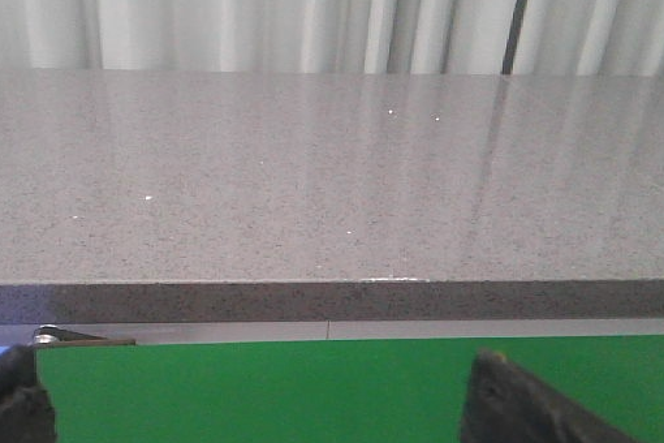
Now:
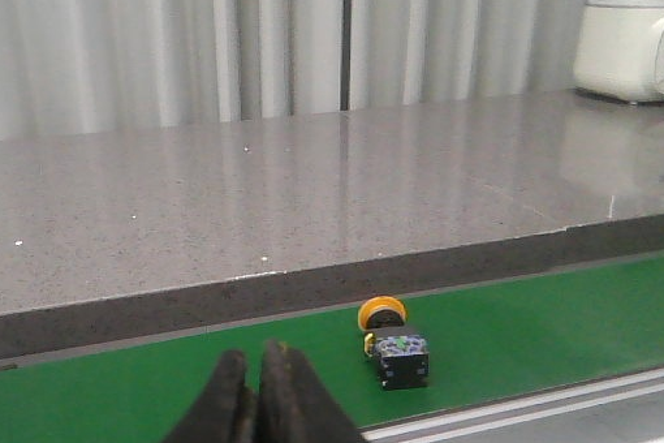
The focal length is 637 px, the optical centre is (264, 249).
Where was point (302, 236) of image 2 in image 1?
[449, 236]
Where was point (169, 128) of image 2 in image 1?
[309, 75]
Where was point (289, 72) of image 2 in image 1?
[449, 23]
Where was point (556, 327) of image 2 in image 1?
out of view
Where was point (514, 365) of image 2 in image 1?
out of view
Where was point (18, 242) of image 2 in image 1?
[148, 197]
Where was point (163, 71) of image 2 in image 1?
[311, 11]
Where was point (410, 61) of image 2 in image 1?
[594, 25]
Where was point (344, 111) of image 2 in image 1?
[505, 75]
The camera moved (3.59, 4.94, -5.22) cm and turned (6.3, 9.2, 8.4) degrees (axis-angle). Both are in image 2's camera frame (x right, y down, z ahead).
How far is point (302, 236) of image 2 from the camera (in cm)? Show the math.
Match in image 1: (449, 236)
Lens distortion: small
Without the rotation = (449, 236) rotated by (-6.3, -9.2, -8.4) degrees = (344, 287)
Shift in y = 287 - 236 = 51 px
Pixels from centre = 287 - 249 = 38 px
Depth = (focal length * move down - pixels from centre * move ahead) / shift = (637 * 4.94 - 38 * (-5.22)) / 51 = (3146.78 - (-198.36)) / 51 = 3345.14 / 51 = 65.6 cm
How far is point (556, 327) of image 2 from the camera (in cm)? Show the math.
Match in image 1: out of view, so can't triangulate
Estimated depth: about 51.6 cm
